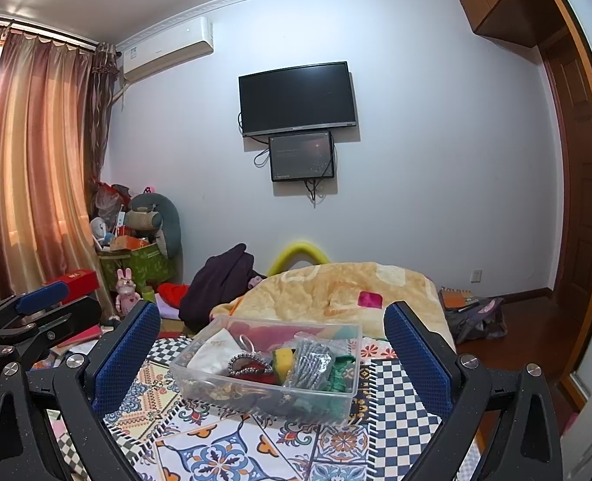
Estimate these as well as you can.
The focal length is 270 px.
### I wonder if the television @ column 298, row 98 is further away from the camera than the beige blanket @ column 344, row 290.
yes

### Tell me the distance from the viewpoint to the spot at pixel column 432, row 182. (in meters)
1.54 m

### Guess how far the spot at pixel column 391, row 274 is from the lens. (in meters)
0.96 m

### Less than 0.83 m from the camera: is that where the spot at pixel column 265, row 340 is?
yes

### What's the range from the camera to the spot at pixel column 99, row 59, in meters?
1.45 m

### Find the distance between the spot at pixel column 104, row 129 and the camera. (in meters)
1.74 m

